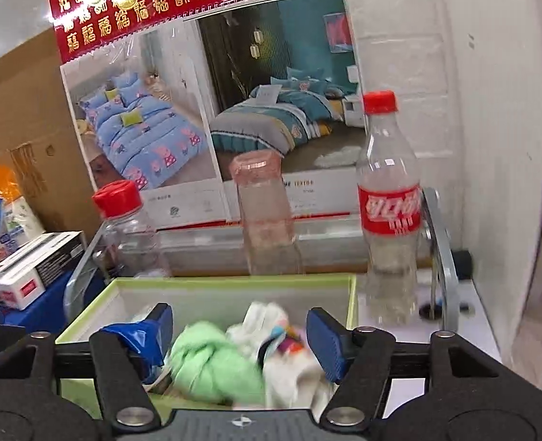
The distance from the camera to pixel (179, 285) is 37.7 cm.
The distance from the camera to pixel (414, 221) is 31.9 cm.
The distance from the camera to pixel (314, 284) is 33.7 cm.
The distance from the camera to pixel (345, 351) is 9.5 cm.
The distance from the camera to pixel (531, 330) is 40.5 cm.
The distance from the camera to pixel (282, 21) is 38.4 cm.
